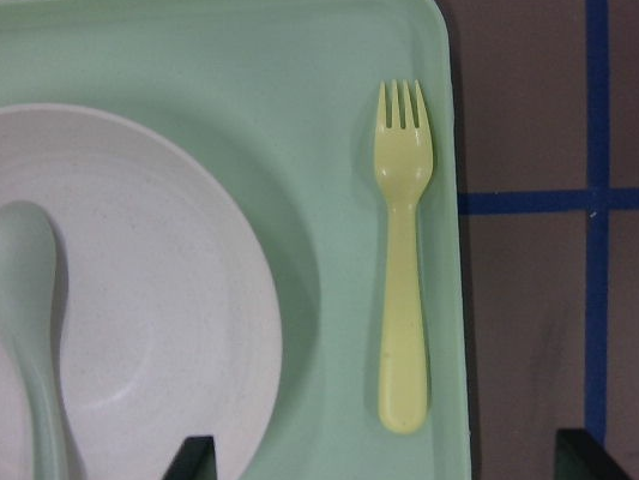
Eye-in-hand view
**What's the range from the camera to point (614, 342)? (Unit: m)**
The camera is 0.246 m from point (614, 342).

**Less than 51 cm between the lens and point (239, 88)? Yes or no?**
Yes.

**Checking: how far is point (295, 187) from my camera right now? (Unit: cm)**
25.4 cm or so.

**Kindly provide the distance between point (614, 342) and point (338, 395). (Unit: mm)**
Close to 127 mm.

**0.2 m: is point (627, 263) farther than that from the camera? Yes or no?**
Yes.

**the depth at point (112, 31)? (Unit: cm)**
Looks like 25.9 cm.

